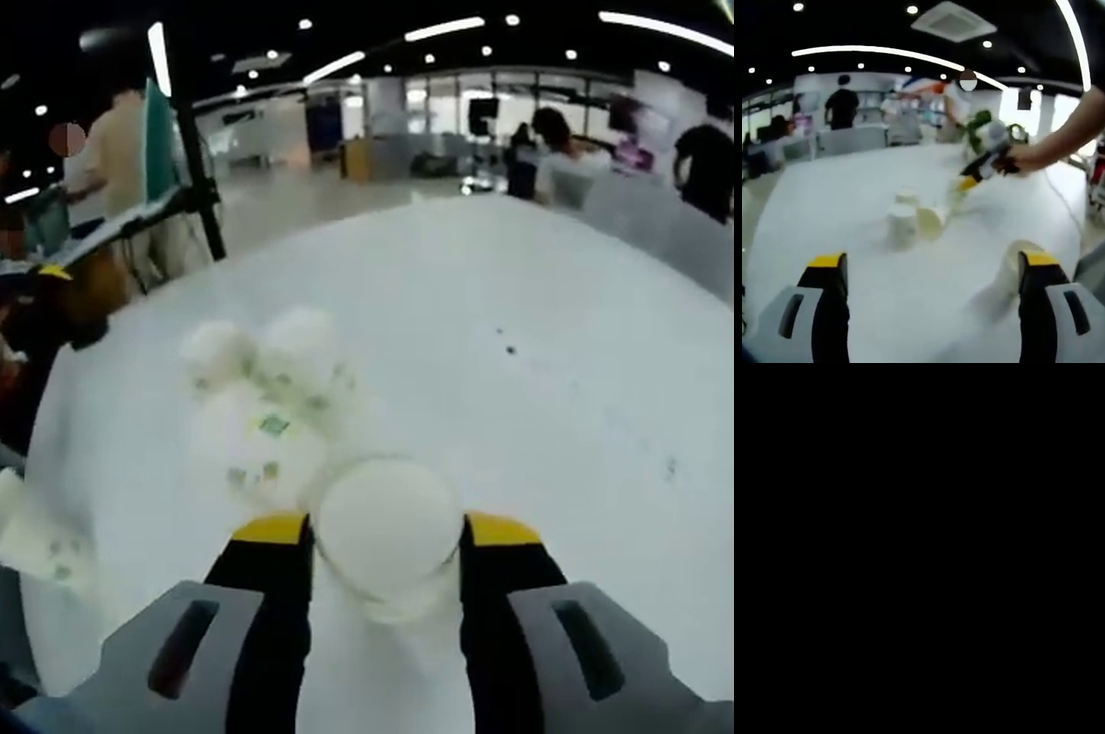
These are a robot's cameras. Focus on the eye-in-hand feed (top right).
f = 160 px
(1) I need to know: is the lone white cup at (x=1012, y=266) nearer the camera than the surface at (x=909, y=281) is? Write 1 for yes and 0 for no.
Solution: 1
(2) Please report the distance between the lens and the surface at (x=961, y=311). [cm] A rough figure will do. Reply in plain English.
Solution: Maybe 18 centimetres.
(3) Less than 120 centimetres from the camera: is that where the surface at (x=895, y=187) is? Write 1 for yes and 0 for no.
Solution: 1
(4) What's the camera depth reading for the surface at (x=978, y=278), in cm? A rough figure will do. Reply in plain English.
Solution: Roughly 24 centimetres.
